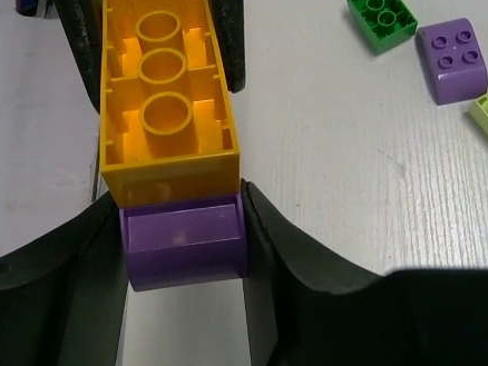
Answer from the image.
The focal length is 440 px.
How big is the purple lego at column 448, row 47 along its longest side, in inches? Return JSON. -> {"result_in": 2.3}
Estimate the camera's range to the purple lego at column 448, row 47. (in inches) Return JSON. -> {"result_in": 12.2}
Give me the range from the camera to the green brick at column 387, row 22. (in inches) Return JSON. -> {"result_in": 13.2}
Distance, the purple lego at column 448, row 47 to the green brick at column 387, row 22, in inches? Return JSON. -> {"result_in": 1.9}
